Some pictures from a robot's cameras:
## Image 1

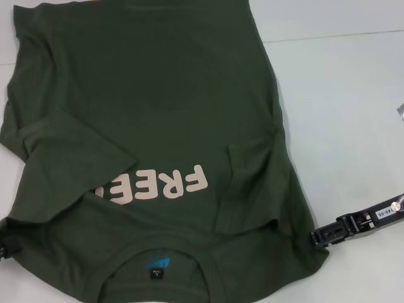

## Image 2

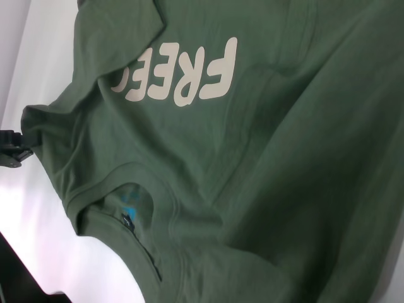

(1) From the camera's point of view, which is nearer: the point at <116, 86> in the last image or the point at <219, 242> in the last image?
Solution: point at <219, 242> in the last image
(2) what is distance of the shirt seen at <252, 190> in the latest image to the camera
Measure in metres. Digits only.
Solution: 0.229
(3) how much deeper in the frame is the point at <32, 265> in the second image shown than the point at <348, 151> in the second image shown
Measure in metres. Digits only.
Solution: 0.326
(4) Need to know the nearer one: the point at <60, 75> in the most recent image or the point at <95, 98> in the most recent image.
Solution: point at <95, 98> in the most recent image
